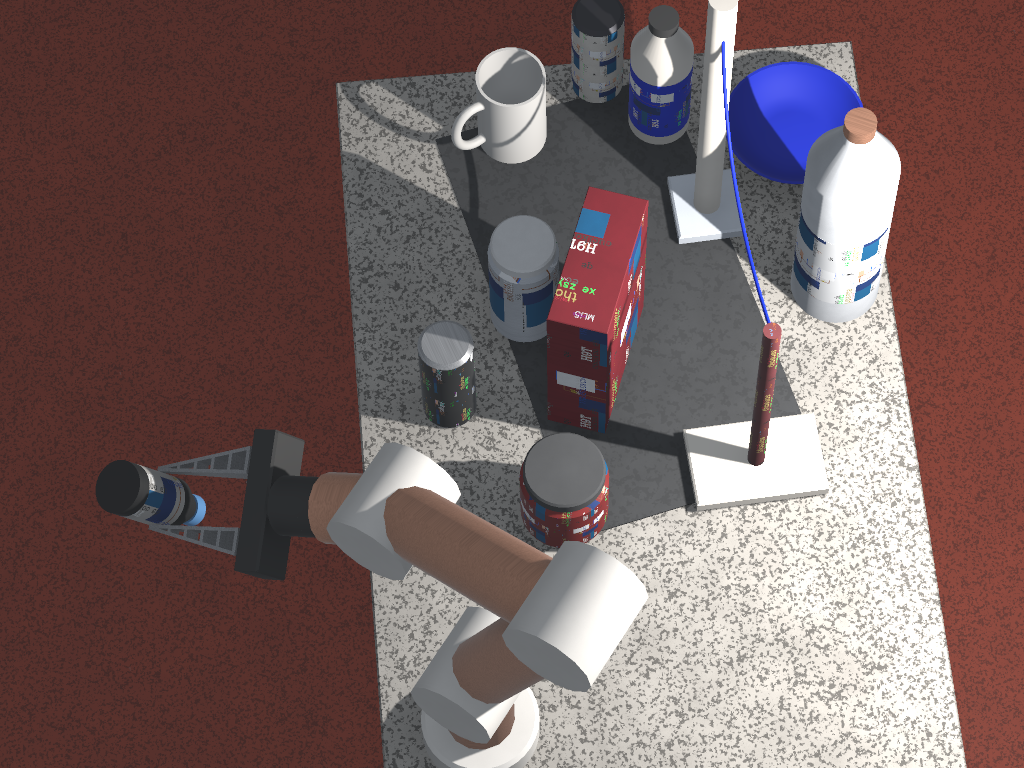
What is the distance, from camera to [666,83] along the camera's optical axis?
309.0 centimetres

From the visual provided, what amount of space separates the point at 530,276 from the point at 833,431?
34.0 centimetres

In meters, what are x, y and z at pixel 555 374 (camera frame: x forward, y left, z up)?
(2.962, -0.041, 0.009)

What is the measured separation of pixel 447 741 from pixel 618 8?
0.761 meters

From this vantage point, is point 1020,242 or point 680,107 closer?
point 680,107

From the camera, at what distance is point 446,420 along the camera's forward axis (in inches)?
119.52

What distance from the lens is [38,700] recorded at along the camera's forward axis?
367.0 cm

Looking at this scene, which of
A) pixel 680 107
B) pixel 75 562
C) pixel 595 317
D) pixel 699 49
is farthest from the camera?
pixel 699 49

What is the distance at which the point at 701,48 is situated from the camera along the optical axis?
4062 millimetres

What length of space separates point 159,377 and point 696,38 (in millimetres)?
836

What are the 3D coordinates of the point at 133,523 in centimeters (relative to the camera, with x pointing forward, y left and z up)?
(377.0, 45.8, -16.9)

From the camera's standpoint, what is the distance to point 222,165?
3.994 metres

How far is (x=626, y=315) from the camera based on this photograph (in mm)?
2977

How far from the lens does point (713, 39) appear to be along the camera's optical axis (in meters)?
2.856

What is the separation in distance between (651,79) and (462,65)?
0.996 metres

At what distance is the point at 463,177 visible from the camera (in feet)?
10.434

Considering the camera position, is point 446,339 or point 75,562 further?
point 75,562
